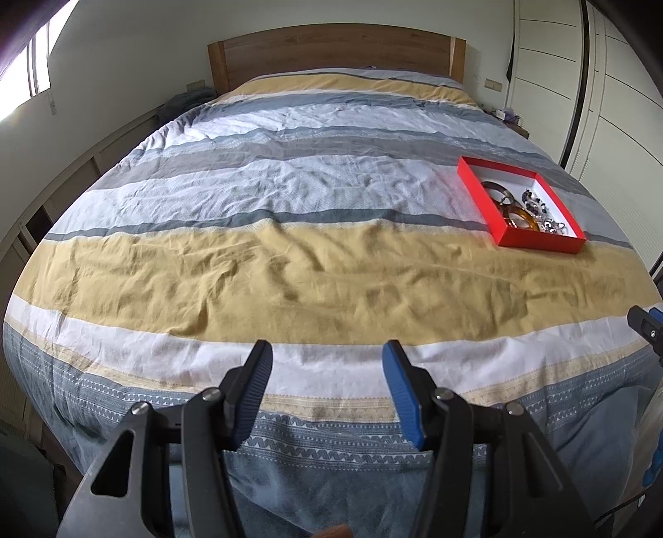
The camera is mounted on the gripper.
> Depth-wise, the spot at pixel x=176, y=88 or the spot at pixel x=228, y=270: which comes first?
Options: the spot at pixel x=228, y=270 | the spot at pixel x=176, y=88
the spot at pixel x=228, y=270
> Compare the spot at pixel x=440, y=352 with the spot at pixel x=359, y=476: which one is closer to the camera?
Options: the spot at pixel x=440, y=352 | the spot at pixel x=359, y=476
the spot at pixel x=359, y=476
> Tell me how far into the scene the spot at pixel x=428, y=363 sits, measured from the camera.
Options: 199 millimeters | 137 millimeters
199 millimeters
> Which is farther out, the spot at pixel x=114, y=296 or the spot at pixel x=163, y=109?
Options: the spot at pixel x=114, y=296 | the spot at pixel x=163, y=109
the spot at pixel x=163, y=109
